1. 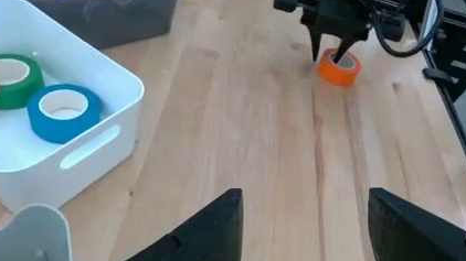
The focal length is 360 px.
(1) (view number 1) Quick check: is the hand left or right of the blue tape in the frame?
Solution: Right
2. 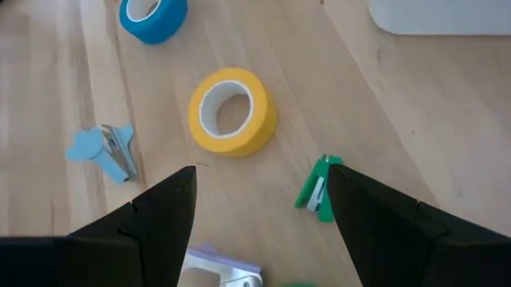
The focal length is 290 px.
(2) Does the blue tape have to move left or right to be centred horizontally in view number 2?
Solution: Right
